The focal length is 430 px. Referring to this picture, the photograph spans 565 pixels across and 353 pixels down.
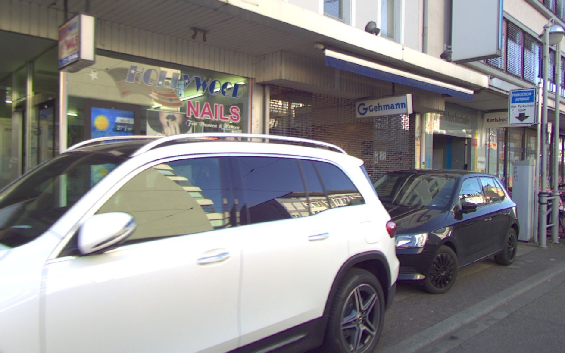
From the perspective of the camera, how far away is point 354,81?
9.12 meters

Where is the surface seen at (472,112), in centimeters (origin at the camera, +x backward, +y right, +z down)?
(-1520, 636, -208)

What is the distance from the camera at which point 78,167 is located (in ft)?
7.41

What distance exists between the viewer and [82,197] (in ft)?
6.39

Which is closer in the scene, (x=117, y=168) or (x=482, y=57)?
(x=117, y=168)

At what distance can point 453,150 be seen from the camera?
15.7m

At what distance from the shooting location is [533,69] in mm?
19431

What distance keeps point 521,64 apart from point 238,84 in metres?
14.7

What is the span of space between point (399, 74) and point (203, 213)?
19.0 ft

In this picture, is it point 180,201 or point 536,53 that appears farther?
point 536,53

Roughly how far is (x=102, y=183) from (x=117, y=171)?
114 millimetres

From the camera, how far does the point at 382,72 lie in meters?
8.19

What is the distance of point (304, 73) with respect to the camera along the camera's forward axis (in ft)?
26.3

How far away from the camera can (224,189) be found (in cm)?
261

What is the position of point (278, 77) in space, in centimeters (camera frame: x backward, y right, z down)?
(-784, -10, -174)

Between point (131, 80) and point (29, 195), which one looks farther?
point (131, 80)

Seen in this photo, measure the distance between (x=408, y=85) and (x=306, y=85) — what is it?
345cm

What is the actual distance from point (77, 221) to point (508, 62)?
17.9 meters

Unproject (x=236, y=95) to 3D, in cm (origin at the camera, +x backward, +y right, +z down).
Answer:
(-777, -86, -144)

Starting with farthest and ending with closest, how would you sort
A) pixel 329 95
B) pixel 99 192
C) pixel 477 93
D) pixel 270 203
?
pixel 477 93
pixel 329 95
pixel 270 203
pixel 99 192

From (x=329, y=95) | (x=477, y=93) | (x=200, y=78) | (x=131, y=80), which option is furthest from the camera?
(x=477, y=93)

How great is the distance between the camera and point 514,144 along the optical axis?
58.5 feet

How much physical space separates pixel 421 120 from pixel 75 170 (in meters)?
11.7
